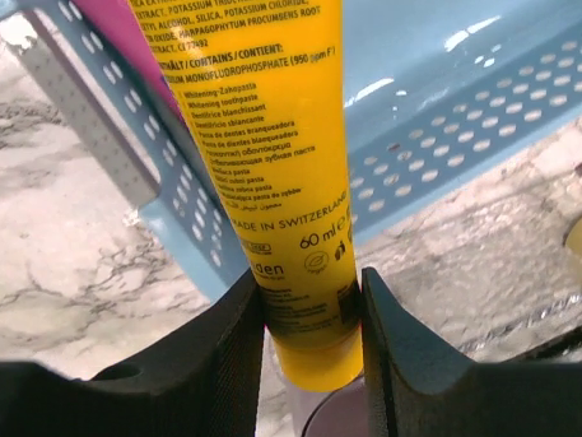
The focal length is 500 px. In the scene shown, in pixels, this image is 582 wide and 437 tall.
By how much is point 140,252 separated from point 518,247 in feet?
0.844

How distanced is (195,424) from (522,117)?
0.226 meters

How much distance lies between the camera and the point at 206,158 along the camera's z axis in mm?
109

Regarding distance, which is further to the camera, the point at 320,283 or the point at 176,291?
the point at 176,291

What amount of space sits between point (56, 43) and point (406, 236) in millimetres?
229

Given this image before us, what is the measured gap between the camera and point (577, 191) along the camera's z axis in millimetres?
339

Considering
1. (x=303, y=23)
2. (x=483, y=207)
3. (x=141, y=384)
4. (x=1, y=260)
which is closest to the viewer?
(x=141, y=384)

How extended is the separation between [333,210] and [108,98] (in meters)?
0.134

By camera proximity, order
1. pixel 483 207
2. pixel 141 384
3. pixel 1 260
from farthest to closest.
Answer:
1. pixel 483 207
2. pixel 1 260
3. pixel 141 384

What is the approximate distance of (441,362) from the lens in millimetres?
77

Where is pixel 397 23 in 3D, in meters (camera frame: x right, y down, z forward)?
(0.060, -0.109, 0.273)

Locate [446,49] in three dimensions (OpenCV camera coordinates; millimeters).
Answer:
(91, -99, 283)

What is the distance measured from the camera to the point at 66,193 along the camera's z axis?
28.2cm

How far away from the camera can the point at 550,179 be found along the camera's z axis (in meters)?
0.332

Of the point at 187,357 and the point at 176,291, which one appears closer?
the point at 187,357

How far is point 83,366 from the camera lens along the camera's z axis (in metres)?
0.325

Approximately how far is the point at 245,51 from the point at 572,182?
32.1cm

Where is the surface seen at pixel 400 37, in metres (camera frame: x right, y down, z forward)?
(0.062, -0.102, 0.276)

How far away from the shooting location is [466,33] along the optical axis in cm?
28.1

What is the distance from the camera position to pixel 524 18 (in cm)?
28.3

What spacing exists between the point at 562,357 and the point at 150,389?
0.428 meters

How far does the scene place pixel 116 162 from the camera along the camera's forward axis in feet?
0.646
